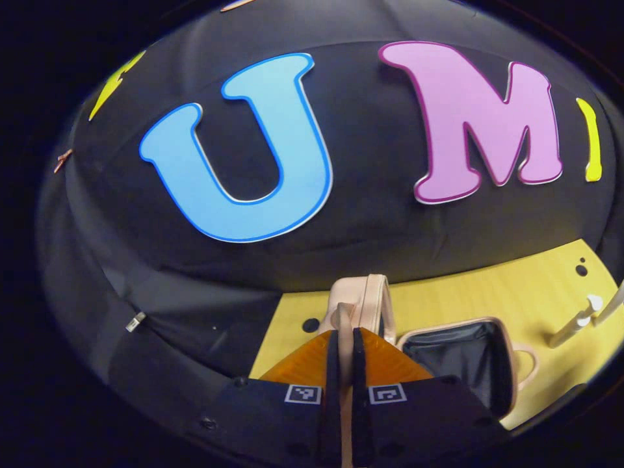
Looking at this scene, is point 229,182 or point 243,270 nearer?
point 229,182

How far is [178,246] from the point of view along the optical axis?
0.432 meters

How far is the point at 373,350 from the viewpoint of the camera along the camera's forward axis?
0.098 meters

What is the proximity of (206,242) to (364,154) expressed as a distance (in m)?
0.367

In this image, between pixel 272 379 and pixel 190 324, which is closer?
pixel 272 379

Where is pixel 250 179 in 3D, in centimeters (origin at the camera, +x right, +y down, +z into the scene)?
(-9.6, -9.3, 30.1)

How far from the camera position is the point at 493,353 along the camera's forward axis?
23.5cm

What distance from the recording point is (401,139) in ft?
0.791

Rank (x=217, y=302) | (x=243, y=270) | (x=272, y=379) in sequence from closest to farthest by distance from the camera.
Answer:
1. (x=272, y=379)
2. (x=243, y=270)
3. (x=217, y=302)

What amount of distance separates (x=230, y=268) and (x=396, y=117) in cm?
49.8

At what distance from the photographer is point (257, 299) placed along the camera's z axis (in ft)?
2.112

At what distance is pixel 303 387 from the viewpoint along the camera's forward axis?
0.061m

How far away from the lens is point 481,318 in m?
0.286

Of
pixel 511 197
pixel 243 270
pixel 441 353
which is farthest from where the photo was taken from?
pixel 243 270

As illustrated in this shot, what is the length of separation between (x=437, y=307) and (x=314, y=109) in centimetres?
54.9

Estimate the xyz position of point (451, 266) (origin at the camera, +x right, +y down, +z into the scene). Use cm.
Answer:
(34.5, 9.2, 43.0)

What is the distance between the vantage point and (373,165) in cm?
27.3

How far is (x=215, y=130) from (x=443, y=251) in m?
0.503

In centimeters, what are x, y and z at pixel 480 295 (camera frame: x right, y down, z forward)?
(43.4, 18.5, 39.0)

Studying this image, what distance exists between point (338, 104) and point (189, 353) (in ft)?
2.929

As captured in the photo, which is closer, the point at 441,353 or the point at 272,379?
the point at 272,379

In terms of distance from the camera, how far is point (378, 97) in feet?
0.688

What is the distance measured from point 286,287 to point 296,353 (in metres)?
0.501
